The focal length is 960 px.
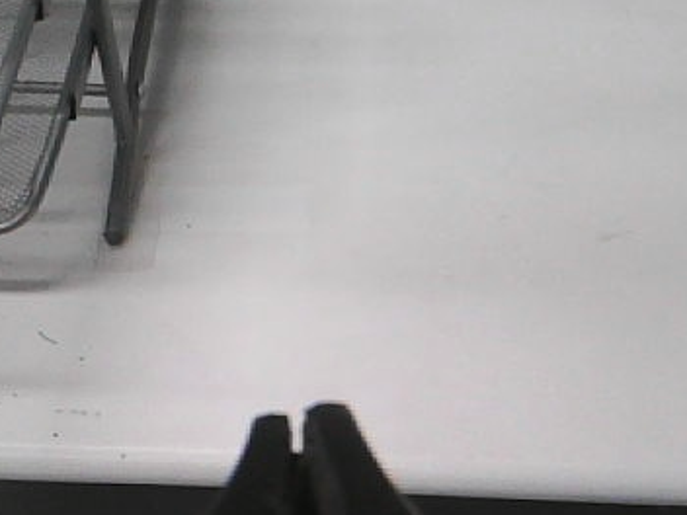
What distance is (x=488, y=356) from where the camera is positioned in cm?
44.2

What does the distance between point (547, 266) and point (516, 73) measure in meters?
0.13

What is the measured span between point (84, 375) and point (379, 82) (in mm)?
230

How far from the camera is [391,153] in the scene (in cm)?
51.0

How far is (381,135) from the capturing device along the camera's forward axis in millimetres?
517

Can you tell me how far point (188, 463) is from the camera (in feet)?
1.36

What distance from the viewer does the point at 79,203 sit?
490mm

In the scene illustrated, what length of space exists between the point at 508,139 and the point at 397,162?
6.1cm

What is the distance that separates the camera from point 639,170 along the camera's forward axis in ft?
1.65

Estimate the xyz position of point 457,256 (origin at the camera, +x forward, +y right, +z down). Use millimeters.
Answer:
(473, 56, -1)

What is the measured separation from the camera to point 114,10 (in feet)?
1.83

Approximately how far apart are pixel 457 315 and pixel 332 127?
13.2 cm

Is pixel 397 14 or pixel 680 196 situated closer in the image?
pixel 680 196

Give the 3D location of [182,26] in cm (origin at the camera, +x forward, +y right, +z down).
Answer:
(56.5, -9.6, -13.8)

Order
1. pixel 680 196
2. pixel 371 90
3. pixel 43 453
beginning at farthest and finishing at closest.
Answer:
pixel 371 90
pixel 680 196
pixel 43 453

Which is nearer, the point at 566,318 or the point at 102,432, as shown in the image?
the point at 102,432

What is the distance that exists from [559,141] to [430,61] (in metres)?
0.09

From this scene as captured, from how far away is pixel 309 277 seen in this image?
0.47 m

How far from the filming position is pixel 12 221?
424 mm

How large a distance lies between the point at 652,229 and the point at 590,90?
0.10 m

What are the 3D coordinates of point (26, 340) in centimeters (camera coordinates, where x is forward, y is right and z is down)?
(44.6, -14.9, 3.9)

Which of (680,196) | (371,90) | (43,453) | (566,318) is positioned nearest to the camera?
(43,453)

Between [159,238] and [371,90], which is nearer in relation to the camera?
[159,238]
